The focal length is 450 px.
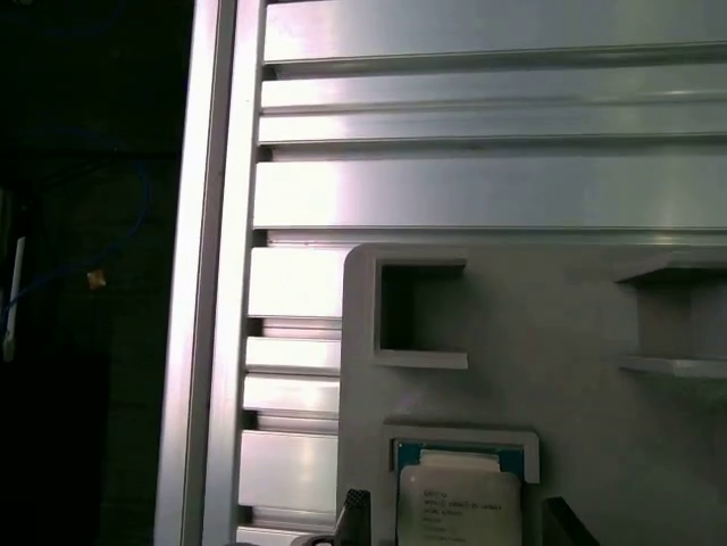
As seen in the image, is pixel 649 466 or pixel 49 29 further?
pixel 49 29

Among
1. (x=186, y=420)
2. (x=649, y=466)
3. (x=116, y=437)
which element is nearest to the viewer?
(x=649, y=466)

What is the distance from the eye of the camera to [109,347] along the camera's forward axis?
1052mm

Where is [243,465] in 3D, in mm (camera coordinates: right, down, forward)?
(-50, 79, 190)

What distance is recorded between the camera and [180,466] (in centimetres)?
18.9

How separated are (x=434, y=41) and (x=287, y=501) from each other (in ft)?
0.677

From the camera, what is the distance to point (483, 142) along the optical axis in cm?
19.4

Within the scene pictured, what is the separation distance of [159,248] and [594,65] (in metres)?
1.047

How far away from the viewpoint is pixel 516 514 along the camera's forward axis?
13.2cm

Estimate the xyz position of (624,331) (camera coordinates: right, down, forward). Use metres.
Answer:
(0.091, 0.018, 0.155)

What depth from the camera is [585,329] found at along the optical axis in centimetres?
15.7

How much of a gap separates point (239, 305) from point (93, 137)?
115.0 cm

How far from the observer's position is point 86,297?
1063 millimetres

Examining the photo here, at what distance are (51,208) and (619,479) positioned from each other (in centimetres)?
127.7

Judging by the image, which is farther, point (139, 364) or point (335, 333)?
point (139, 364)

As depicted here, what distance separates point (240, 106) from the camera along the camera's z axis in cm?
20.1

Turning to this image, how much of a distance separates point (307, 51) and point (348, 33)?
20 millimetres

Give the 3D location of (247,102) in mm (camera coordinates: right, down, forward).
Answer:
(-52, -79, 200)

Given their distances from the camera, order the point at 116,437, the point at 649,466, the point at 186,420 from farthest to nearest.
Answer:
1. the point at 116,437
2. the point at 186,420
3. the point at 649,466

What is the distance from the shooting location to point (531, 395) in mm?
156

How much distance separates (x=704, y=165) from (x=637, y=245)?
0.139 feet

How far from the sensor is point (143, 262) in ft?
3.486

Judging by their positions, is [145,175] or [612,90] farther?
[145,175]
